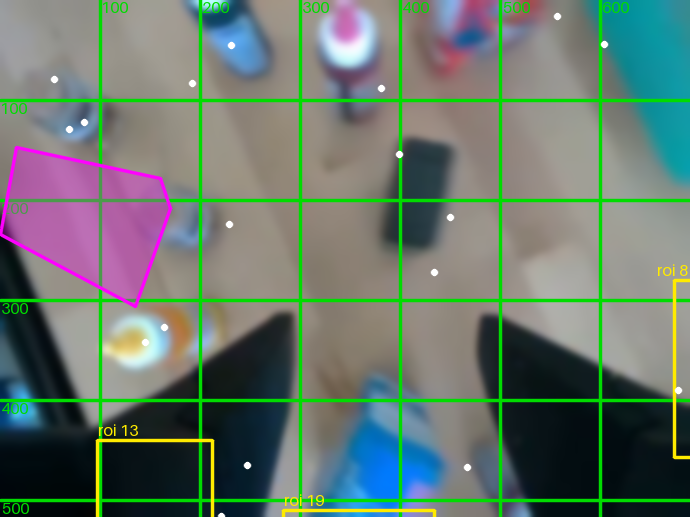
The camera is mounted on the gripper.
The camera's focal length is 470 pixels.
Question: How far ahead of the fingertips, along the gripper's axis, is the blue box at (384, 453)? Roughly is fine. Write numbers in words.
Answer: six centimetres

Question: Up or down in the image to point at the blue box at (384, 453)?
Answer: down

